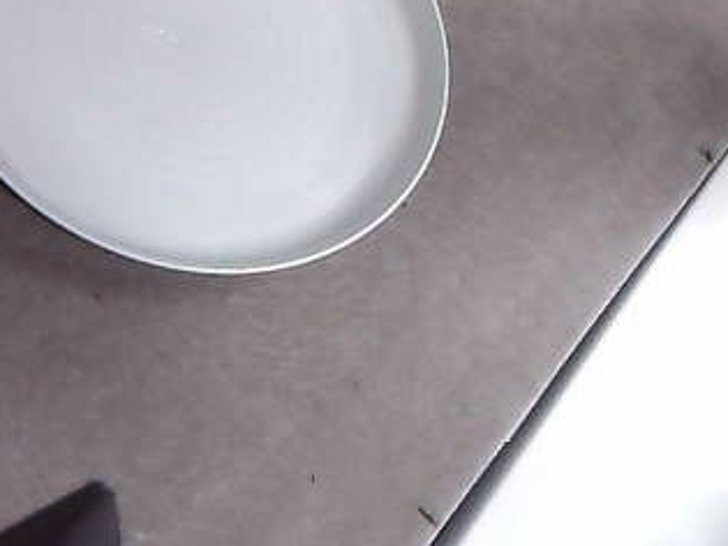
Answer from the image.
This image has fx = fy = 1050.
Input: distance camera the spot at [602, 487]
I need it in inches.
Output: Roughly 16.5 in from the viewpoint.
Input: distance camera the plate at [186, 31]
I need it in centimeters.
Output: Roughly 40.8 cm.
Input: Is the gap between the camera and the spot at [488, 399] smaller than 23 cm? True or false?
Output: false
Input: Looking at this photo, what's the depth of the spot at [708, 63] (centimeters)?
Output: Close to 49.8 cm.
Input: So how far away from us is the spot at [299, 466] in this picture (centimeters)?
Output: The depth is 38.3 cm.
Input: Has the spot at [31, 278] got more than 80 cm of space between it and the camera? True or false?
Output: false
